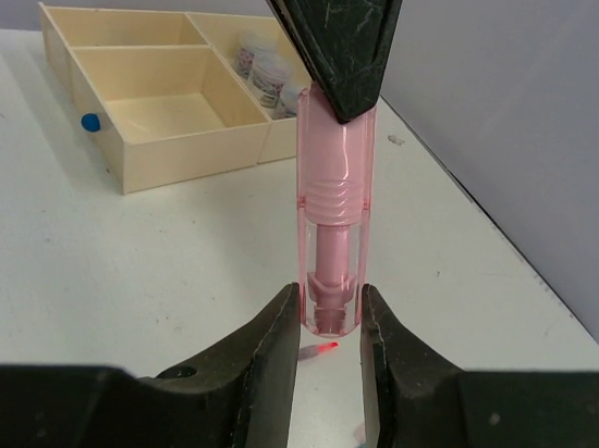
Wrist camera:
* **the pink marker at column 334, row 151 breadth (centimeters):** 2.4
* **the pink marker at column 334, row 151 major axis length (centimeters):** 7.1
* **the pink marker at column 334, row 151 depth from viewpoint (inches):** 5.5
